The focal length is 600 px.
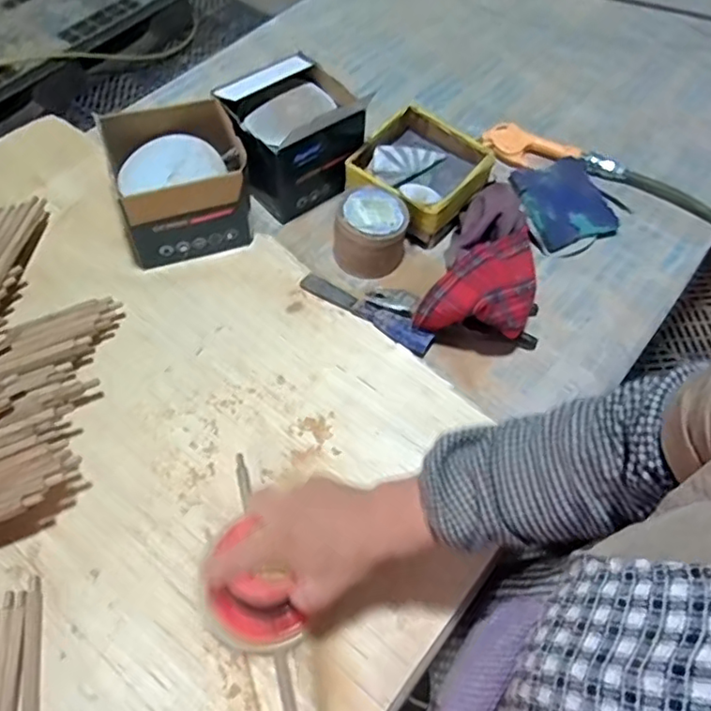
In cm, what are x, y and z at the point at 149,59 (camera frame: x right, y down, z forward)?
(-66.2, -95.4, 195.2)

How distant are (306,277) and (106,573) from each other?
1.186 ft

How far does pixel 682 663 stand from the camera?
0.195 m

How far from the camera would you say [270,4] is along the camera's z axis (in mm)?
2166

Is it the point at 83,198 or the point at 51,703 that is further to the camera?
the point at 83,198

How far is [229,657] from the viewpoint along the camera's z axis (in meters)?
0.500

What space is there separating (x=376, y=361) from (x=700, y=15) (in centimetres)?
83.4

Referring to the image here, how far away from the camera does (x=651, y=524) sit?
0.872ft

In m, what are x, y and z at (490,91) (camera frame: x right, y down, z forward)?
(0.197, -0.387, 0.872)

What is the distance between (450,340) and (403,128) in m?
0.297

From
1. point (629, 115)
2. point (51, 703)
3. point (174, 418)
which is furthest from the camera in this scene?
point (629, 115)

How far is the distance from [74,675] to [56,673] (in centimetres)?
1.4

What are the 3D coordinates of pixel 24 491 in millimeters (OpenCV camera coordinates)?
(-275, 114, 510)

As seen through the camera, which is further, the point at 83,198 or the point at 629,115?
the point at 629,115

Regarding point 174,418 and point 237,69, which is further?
point 237,69

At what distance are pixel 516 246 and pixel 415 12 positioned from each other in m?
0.545

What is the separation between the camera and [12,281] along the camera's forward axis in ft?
2.095

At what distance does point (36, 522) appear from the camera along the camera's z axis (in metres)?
0.553

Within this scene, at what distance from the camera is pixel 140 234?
2.130ft

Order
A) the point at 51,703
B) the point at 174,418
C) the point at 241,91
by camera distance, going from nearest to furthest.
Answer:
1. the point at 51,703
2. the point at 174,418
3. the point at 241,91

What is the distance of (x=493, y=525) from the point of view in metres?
0.388

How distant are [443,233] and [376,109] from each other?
0.278 metres

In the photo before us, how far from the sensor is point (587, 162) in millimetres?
773
